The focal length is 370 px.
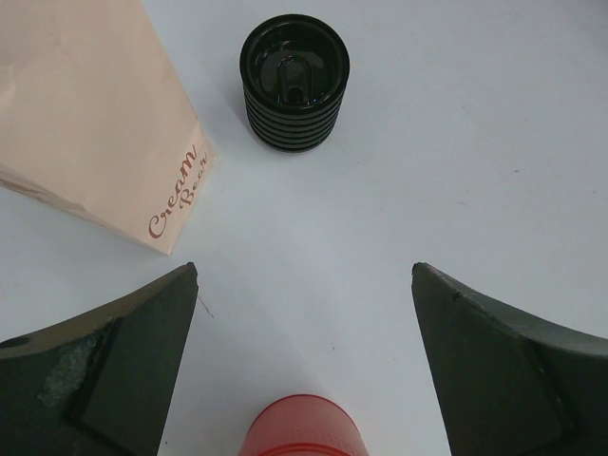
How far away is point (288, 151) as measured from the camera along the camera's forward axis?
0.369 metres

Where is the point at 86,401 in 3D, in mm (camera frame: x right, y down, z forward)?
(-45, 35, 76)

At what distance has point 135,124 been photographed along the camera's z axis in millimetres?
229

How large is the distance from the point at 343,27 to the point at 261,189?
210mm

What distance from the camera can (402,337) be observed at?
0.340 metres

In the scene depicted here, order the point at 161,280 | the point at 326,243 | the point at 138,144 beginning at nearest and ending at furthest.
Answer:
the point at 161,280 → the point at 138,144 → the point at 326,243

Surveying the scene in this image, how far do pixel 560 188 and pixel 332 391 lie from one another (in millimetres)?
303

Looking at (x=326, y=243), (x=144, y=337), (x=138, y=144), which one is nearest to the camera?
(x=144, y=337)

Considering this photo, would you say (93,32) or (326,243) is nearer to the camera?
(93,32)

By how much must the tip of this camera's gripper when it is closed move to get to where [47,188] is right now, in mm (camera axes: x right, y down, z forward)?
(-129, -39, 36)

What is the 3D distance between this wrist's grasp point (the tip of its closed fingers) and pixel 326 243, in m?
0.210

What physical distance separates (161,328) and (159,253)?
259mm

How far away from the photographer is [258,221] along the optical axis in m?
0.362

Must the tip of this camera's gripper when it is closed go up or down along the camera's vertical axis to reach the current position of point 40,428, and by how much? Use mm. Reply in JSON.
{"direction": "down", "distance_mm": 17}

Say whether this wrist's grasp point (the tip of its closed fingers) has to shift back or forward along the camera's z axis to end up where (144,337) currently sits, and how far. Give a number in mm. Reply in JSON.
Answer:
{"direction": "back", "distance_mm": 47}

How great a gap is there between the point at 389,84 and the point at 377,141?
6.9 cm

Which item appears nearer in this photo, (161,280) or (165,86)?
(161,280)

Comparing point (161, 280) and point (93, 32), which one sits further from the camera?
point (93, 32)

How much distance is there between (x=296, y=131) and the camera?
32.9 centimetres

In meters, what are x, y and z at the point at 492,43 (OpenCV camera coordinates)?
(0.207, -0.210, 0.411)

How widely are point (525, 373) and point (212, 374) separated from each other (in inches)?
11.99

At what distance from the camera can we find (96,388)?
0.079m

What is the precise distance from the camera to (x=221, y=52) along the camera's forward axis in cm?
40.3

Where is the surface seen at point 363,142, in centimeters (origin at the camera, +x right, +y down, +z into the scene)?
(5.8, -9.1, 38.2)

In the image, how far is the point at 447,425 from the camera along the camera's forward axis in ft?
0.373

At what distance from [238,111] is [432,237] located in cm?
23.6

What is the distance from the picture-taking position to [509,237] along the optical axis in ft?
1.190
